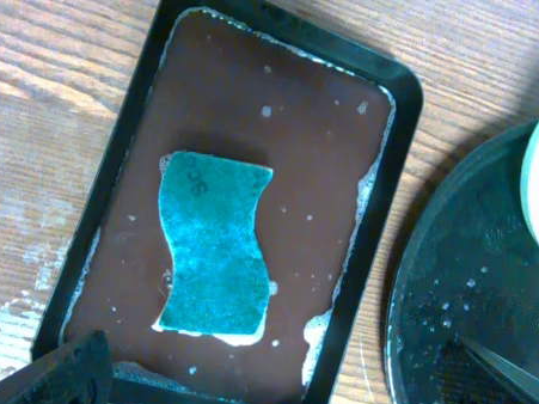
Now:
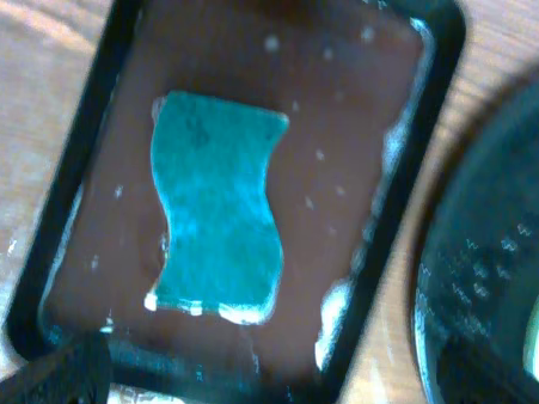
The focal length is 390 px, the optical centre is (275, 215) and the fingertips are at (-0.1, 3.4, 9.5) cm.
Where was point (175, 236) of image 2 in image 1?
[178, 269]
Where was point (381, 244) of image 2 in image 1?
[357, 276]
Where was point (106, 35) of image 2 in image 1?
[125, 106]
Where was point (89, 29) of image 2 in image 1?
[108, 100]
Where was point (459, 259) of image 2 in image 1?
[424, 295]
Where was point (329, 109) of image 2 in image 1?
[309, 161]
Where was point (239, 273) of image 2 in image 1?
[233, 301]
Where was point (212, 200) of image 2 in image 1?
[209, 239]
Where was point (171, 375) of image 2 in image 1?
[173, 394]
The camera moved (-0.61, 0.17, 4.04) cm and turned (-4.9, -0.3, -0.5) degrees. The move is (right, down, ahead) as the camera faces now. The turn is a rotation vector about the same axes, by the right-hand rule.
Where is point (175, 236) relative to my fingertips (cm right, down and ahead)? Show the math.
Match in image 1: (178, 269)
Lens distortion: small
Corrected for the turn = (178, 269) rotated by (4.9, 0.3, 0.5) degrees = (181, 234)
Disparity in x = 181 - 175 = 6 px, too small to triangulate
Depth ≈ 21.5 cm
Right of the camera = (x - centre x) · depth / focal length = (175 - 275) · 21.5 / 390 = -5.5 cm
Down from the camera = (y - centre y) · depth / focal length = (236 - 215) · 21.5 / 390 = 1.2 cm
From the fingertips = (right, down, depth) - fingertips = (-5.5, 1.2, 21.5) - (-0.1, 3.4, 9.5) = (-5.4, -2.2, 12.0) cm
Between the fingers? no
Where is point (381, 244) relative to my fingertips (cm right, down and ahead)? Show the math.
Match in image 1: (357, 276)
Lens distortion: small
Corrected for the turn = (357, 276) rotated by (4.9, 0.3, 0.5) degrees = (358, 243)
Disparity in x = 358 - 381 = -23 px
Pixels from centre = 358 - 275 = 83 px
Depth = (focal length · move right - pixels from centre · move ahead) / disparity = (390 · (-0.61) - 83 · 4.04) / (-23) = (-237.9 - 335.32) / (-23) = -573.22 / (-23) = 24.9 cm
Right of the camera = (x - centre x) · depth / focal length = (381 - 275) · 24.9 / 390 = 6.8 cm
Down from the camera = (y - centre y) · depth / focal length = (244 - 215) · 24.9 / 390 = 1.9 cm
From the fingertips = (right, down, depth) - fingertips = (6.8, 1.9, 24.9) - (-0.1, 3.4, 9.5) = (6.9, -1.5, 15.4) cm
Between the fingers? no
